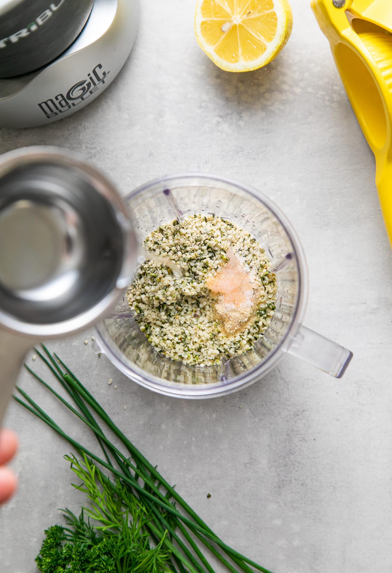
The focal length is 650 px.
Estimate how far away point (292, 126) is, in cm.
35.1
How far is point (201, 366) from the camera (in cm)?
33.3
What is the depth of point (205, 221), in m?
0.337
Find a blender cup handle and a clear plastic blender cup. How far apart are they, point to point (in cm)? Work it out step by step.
Blender cup handle: pixel (320, 352), depth: about 30.3 cm
Clear plastic blender cup: pixel (289, 292), depth: about 32.6 cm
Difference across the image: about 3.0 cm
Depth difference = 32.6 - 30.3 = 2.3 cm
Straight-line distance = sqrt(difference across the image^2 + depth difference^2) = sqrt(3.0^2 + 2.3^2) = 3.8 cm
